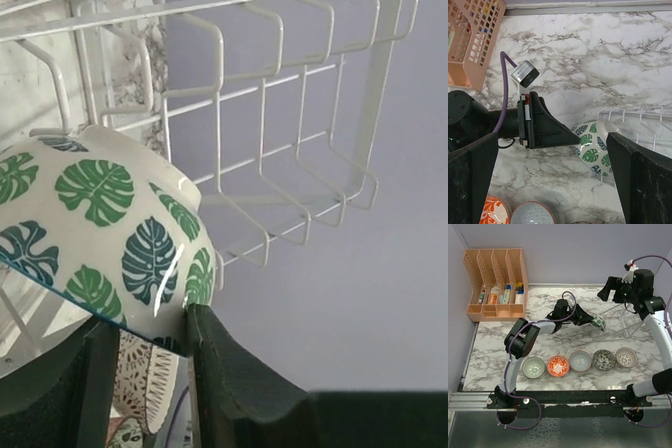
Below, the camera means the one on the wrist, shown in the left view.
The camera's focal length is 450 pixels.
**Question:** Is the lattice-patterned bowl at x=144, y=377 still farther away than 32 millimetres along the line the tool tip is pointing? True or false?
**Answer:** true

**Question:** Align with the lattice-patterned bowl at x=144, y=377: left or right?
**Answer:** left

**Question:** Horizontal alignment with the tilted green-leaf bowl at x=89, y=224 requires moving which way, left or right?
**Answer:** left

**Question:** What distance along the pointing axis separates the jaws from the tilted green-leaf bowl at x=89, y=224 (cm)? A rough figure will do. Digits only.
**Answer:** 1

